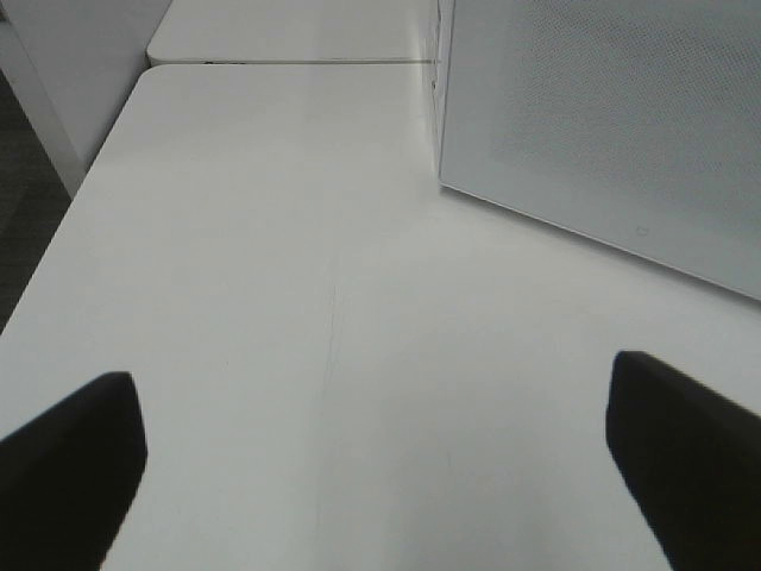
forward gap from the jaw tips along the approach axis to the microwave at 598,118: 305 mm.
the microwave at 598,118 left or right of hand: Right.
